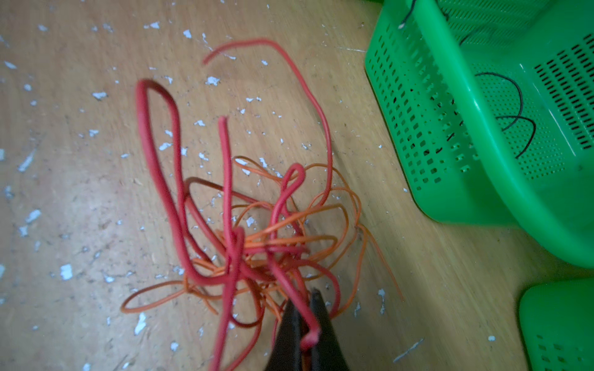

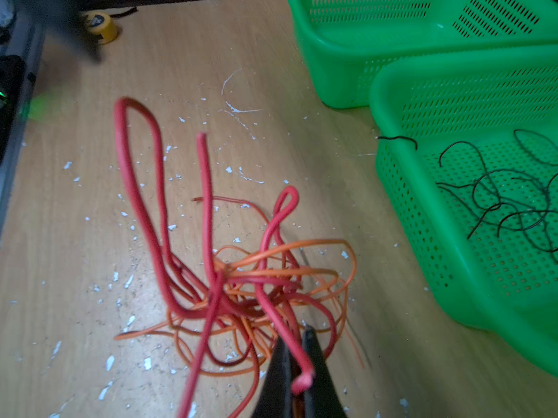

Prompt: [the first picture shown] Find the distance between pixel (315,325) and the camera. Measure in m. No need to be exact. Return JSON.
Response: {"value_m": 0.07}

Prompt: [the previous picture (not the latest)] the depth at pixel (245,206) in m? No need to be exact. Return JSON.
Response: {"value_m": 0.16}

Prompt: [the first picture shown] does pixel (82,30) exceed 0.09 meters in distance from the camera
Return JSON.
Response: {"value": true}

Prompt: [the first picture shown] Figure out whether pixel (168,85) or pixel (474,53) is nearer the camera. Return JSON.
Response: {"value": "pixel (168,85)"}

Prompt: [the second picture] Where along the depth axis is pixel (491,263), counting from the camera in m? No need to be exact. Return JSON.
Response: {"value_m": 0.22}

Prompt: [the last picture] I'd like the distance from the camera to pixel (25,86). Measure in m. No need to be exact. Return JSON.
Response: {"value_m": 0.35}

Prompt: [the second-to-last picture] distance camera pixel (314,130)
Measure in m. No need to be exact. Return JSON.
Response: {"value_m": 0.19}

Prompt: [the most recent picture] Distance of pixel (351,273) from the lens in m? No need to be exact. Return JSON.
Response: {"value_m": 0.23}

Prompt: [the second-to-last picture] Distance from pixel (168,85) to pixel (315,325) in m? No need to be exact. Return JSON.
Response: {"value_m": 0.19}

